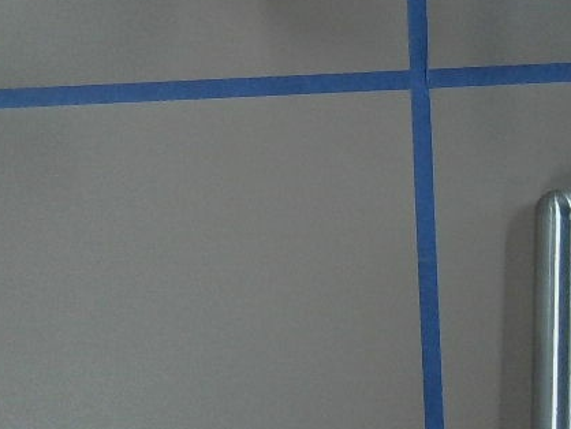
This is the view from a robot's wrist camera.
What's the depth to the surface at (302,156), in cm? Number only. 32.6
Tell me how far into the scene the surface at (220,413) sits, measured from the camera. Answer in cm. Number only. 33.9
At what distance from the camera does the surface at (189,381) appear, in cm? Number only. 33.8
